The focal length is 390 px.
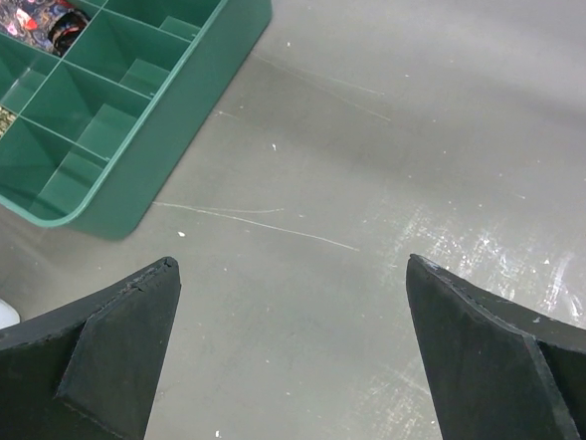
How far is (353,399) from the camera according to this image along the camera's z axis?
28.4 centimetres

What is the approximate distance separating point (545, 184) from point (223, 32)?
0.29 m

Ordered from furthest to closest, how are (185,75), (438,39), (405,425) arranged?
(438,39)
(185,75)
(405,425)

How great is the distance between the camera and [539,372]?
0.07 metres

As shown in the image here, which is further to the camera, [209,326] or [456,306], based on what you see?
[209,326]

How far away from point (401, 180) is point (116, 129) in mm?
273

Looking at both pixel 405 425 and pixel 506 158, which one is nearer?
pixel 405 425

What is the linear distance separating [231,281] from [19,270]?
19.9 centimetres

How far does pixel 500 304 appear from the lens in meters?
0.10

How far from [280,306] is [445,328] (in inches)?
8.27

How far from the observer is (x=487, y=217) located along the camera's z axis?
0.31 meters

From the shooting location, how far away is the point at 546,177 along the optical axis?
31.5 cm

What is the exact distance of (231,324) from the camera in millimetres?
310

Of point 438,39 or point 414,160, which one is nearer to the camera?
point 414,160

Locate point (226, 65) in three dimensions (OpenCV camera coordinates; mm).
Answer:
(-61, -142, 354)

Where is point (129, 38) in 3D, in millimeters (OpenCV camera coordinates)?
(-155, -173, 363)

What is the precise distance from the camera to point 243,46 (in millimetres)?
366

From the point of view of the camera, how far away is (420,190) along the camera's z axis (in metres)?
0.32

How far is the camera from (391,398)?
0.28 meters

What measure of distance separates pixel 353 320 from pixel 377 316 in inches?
0.73

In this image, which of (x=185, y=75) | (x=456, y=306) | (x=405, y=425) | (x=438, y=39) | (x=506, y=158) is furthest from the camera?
(x=438, y=39)

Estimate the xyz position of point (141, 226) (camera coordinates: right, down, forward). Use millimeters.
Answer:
(-135, 6, 345)

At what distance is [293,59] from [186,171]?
0.498 ft
